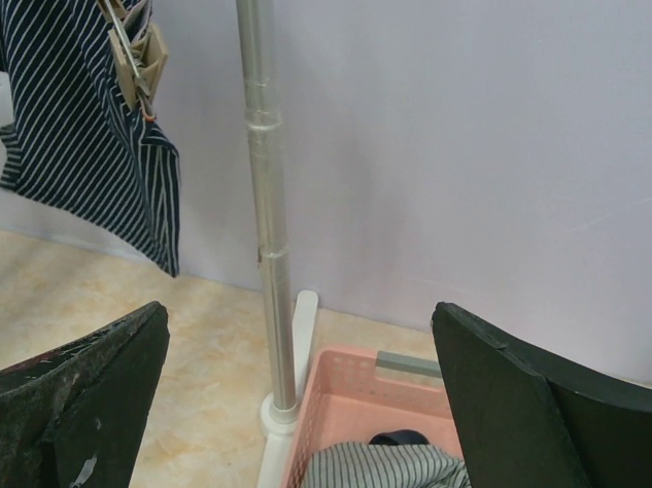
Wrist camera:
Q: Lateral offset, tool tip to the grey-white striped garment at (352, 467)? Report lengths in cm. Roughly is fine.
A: Right 3 cm
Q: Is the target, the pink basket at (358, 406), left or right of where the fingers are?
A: Right
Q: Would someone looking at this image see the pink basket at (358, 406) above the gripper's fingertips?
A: No
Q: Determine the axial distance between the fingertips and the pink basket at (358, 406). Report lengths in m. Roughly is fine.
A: 0.12 m
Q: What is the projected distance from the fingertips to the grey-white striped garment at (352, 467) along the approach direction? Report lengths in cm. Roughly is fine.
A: 2 cm
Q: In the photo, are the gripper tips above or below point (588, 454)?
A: Above
